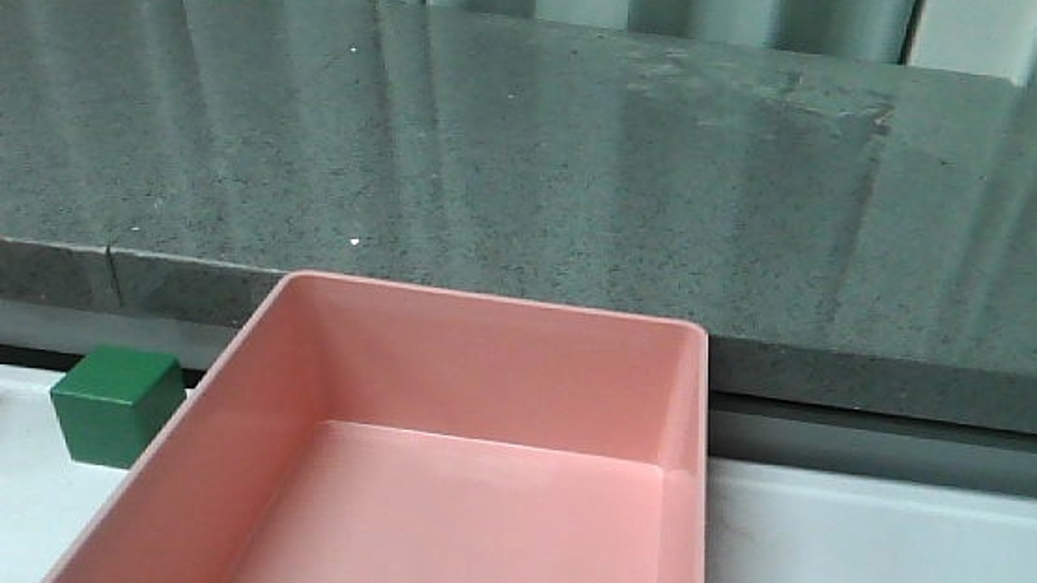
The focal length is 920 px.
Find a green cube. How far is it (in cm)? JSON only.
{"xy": [114, 400], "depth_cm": 50.1}
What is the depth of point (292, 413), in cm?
52.6
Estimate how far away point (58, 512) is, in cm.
49.2
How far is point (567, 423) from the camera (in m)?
0.554
